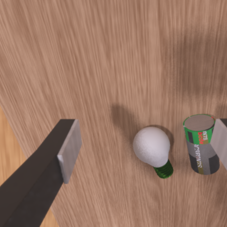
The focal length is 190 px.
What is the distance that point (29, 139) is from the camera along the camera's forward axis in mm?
198

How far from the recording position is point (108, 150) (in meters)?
0.195

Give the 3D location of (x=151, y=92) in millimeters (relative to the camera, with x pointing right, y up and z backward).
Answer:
(33, 18, -159)

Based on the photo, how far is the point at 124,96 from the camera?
163mm

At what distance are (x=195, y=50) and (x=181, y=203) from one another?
18.3 centimetres

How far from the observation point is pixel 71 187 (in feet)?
0.753

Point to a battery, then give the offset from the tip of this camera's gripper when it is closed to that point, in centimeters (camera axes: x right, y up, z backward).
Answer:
(201, 144), offset (5.3, -1.5, -4.4)

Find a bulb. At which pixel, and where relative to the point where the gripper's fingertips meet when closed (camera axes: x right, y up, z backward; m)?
(154, 150), offset (0.014, -0.019, -0.044)

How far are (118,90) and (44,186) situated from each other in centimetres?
10.5

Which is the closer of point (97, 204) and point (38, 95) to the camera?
point (38, 95)

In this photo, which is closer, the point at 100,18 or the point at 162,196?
the point at 100,18

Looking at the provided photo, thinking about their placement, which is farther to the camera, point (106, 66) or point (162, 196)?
point (162, 196)

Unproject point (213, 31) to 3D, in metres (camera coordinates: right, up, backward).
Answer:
(0.072, 0.059, -0.131)

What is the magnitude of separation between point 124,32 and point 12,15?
82 mm

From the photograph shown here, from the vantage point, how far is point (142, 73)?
152mm

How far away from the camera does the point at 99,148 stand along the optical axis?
195 mm

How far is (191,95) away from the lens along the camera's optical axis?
156 mm

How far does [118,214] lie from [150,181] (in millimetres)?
76

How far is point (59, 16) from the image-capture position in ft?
0.452
